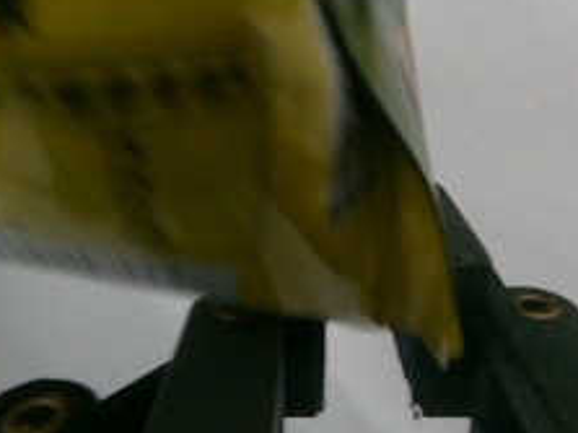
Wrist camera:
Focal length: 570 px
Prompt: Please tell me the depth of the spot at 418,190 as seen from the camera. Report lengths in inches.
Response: 2.4in

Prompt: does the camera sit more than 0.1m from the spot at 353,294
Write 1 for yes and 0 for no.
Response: 0

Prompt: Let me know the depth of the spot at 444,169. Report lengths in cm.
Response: 19.1cm

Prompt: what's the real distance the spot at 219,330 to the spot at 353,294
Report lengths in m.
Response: 0.017m

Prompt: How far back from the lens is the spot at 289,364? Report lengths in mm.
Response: 74mm

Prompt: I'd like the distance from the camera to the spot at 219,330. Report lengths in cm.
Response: 7.0cm

